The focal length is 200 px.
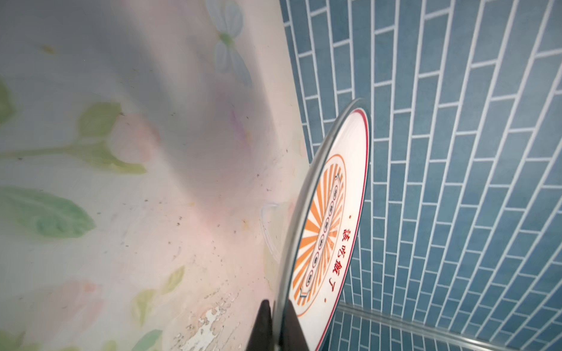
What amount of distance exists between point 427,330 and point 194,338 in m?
1.050

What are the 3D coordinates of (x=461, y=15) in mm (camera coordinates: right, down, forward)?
(311, -257, 381)

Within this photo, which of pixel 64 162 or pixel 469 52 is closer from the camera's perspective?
pixel 64 162

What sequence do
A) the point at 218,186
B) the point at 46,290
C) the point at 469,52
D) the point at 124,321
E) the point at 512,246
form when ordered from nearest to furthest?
1. the point at 46,290
2. the point at 124,321
3. the point at 218,186
4. the point at 469,52
5. the point at 512,246

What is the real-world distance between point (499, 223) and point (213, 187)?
70.6 cm

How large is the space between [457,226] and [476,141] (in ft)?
0.781

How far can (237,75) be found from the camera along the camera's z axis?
0.312 metres

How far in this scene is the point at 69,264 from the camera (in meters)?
0.134

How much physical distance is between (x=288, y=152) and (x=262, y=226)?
0.593 ft

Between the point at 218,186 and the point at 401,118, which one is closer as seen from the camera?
the point at 218,186

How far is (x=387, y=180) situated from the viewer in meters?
0.577

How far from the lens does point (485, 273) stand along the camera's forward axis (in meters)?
0.608

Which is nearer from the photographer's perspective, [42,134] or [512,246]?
[42,134]

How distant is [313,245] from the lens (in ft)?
0.460

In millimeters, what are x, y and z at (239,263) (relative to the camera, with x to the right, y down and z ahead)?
(-67, 131, 306)

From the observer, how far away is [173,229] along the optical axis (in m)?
0.208

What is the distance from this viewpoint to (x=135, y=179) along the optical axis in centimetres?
17.7

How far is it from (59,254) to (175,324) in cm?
13.3

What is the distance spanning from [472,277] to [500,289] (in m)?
0.080

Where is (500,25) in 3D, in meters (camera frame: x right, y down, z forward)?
(0.367, -0.233, 0.371)

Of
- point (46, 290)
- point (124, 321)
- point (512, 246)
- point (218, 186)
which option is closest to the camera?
point (46, 290)

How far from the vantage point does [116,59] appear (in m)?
0.168

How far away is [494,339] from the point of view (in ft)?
2.420
